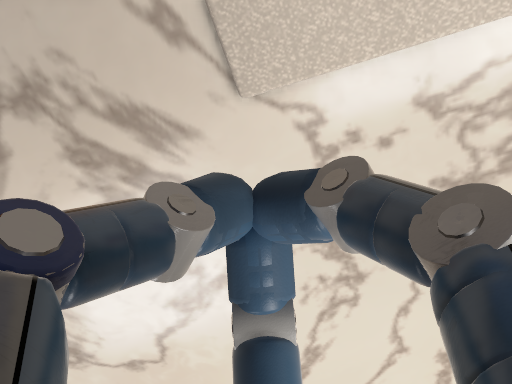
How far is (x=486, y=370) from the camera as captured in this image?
0.198 feet

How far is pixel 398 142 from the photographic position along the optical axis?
32.1 cm

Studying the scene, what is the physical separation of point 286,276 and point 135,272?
0.155 feet

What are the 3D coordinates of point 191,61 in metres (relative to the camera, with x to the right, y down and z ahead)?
(-0.038, -0.078, 0.290)

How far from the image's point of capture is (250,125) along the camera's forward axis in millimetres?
313

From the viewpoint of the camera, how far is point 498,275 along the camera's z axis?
0.221ft

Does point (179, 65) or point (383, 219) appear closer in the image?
point (383, 219)

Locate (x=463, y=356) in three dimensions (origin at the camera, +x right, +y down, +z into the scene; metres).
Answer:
(0.027, 0.022, 0.064)

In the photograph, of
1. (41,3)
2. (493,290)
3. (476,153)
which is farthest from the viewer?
(476,153)

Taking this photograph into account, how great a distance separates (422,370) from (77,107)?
1.221 feet

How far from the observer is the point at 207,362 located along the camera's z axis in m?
0.439

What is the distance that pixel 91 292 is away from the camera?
0.086 meters

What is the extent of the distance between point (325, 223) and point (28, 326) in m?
0.064

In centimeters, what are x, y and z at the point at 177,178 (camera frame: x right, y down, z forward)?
(-5.4, -0.9, 33.4)

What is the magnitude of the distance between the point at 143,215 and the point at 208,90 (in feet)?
0.709

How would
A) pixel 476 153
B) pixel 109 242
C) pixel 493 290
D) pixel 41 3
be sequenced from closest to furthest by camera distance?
pixel 493 290
pixel 109 242
pixel 41 3
pixel 476 153

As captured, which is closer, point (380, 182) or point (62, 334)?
point (62, 334)

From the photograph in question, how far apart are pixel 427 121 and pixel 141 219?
261 millimetres

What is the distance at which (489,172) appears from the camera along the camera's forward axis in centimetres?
33.5

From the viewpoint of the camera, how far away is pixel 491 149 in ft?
1.066

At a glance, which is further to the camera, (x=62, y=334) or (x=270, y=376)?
(x=270, y=376)

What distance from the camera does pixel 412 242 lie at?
0.081m

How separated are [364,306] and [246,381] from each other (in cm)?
30.2
